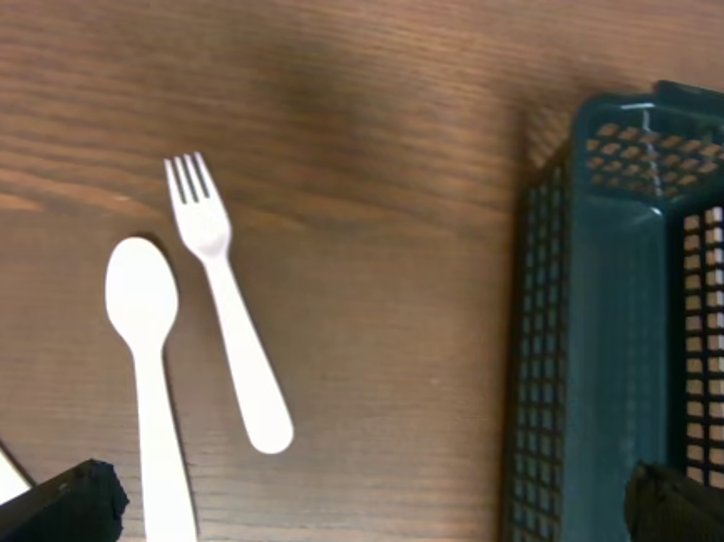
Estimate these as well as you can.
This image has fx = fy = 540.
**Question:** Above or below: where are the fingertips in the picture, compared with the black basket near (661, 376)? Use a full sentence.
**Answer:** The fingertips appear below the black basket near (661, 376) in the picture.

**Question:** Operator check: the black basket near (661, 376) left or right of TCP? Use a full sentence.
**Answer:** Measured against the claw, the black basket lies right.

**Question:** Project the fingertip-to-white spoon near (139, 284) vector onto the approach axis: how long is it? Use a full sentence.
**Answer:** Along the gripper's pointing direction, the white spoon lies ahead of the fingertips by 17.6 centimetres.

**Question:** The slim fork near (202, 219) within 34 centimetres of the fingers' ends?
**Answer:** Yes

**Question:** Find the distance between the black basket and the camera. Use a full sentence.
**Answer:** From where the picture was taken, the black basket is about 32.6 centimetres away.

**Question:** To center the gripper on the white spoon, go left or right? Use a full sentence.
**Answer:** To bring the tool in line with the white spoon, nudge it left.

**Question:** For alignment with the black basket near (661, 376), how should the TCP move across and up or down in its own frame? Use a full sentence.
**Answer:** Aligning the claw with the black basket near (661, 376) in the gripper's own frame takes 17.8 centimetres right and 11.2 centimetres down.

